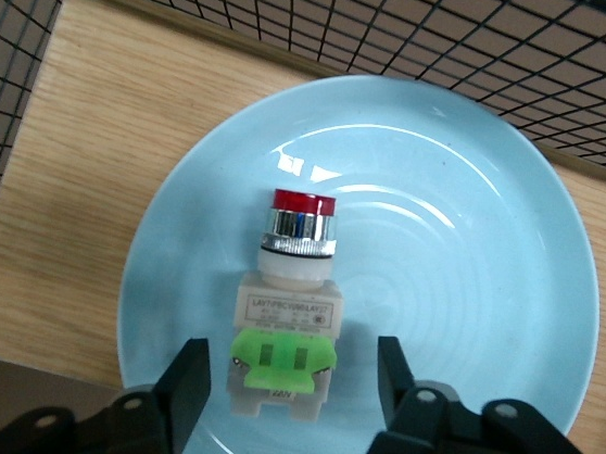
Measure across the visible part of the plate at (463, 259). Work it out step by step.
True size: about 18.6 cm
Edge pixels: (126, 266), (593, 262)
Apparent size = sqrt((593 - 126)^2 + (266 - 262)^2) = 467 px
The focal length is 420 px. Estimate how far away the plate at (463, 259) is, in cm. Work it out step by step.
Depth = focal length * true size / apparent size = 420 * 18.6 / 467 = 16.7 cm
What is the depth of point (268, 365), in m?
0.141
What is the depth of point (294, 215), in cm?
14.9
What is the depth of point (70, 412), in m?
0.107
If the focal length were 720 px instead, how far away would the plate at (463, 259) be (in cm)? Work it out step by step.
Depth = focal length * true size / apparent size = 720 * 18.6 / 467 = 28.7 cm
